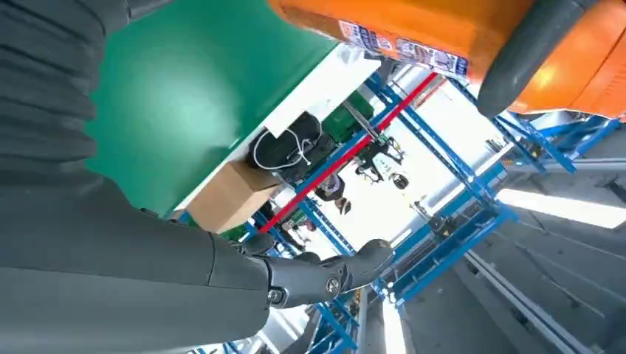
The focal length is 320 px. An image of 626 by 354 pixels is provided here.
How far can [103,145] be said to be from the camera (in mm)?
461

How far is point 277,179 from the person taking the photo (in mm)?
1113

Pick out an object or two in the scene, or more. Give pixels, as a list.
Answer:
- held bottle (413, 29)

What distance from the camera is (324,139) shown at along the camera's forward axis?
973 millimetres

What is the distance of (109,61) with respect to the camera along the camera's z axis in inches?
13.85
